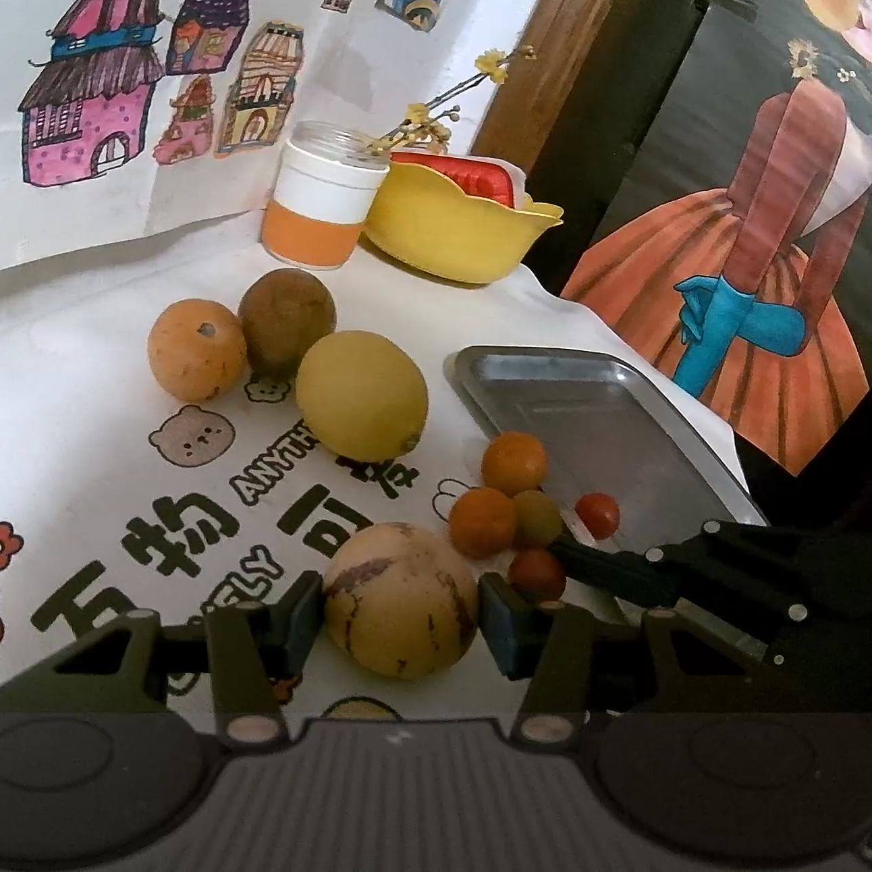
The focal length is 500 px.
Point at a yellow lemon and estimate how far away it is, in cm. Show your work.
Location: (362, 395)
Endpoints: (296, 375), (426, 417)
Span in pixels = sqrt((426 - 296)**2 + (417 - 375)**2) = 137 px
Actual span ~ 5.8 cm
Distance from the camera = focal length * actual span / span in pixels = 500 * 5.8 / 137 = 21.2 cm
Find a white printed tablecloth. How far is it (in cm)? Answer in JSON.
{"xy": [25, 434], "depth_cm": 16.6}
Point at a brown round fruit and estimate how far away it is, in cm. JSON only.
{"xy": [288, 320], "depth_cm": 22.4}
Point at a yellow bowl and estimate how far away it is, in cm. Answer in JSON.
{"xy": [450, 231], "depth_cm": 38.6}
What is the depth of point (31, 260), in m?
0.18
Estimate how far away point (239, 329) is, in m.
0.22
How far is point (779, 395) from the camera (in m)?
0.70
